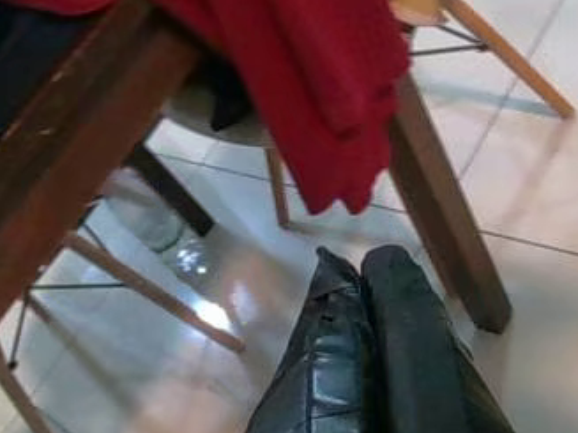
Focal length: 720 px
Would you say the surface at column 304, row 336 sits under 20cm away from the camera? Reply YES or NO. YES
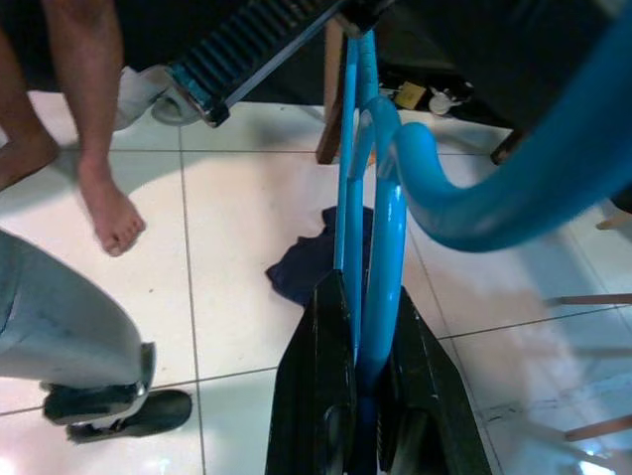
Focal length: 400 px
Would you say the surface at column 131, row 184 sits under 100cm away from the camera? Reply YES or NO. YES
